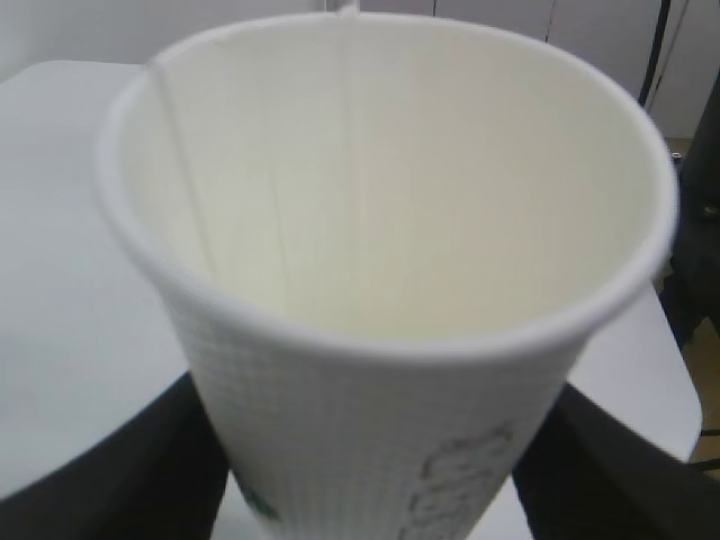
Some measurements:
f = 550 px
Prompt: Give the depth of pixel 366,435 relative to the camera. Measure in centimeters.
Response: 6.4 centimeters.

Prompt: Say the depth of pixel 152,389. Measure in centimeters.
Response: 29.3 centimeters.

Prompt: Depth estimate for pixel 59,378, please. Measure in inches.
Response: 11.7 inches.

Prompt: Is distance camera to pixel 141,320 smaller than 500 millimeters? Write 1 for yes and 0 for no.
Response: 1

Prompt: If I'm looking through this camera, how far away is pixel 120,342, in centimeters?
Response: 31.8 centimeters.

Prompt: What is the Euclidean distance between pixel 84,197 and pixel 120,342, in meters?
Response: 0.169 meters.

